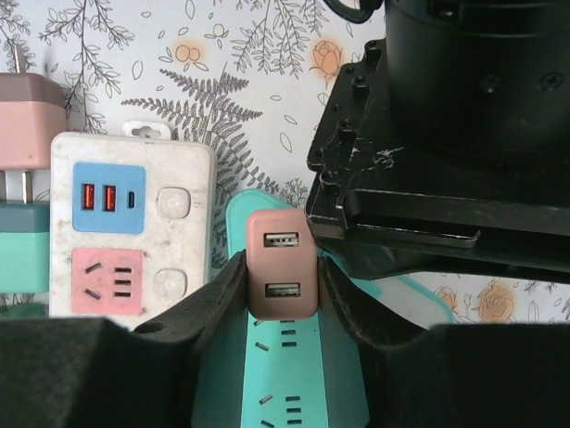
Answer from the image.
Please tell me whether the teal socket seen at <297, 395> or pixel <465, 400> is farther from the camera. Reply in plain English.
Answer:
Of the teal socket seen at <297, 395> and pixel <465, 400>, the one sitting further away is the teal socket seen at <297, 395>.
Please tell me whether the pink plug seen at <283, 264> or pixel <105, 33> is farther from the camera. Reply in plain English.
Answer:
Of the pink plug seen at <283, 264> and pixel <105, 33>, the one sitting further away is pixel <105, 33>.
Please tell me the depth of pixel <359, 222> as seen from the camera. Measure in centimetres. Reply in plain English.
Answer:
Measured from the camera, pixel <359, 222> is 10.8 centimetres away.
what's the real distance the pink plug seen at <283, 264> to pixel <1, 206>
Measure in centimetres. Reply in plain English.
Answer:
The vector from the pink plug seen at <283, 264> to pixel <1, 206> has a length of 14.9 centimetres.
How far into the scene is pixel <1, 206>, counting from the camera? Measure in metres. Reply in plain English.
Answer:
The depth of pixel <1, 206> is 0.179 metres.
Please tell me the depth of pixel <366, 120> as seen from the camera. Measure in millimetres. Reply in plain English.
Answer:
From the viewpoint of this photo, pixel <366, 120> is 107 millimetres away.
